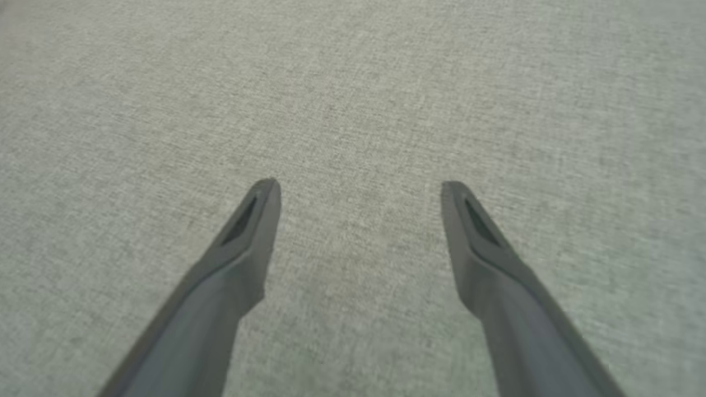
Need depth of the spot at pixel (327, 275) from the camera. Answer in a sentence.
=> That's 122 mm.
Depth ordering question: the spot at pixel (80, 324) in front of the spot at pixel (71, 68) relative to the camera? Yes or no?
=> Yes.
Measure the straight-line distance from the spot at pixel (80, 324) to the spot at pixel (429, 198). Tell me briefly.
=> Roughly 115 mm in a straight line.
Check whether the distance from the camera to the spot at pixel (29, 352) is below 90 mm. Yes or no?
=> No.
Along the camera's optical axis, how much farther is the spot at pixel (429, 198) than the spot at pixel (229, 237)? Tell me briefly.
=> Looks like 45 mm.
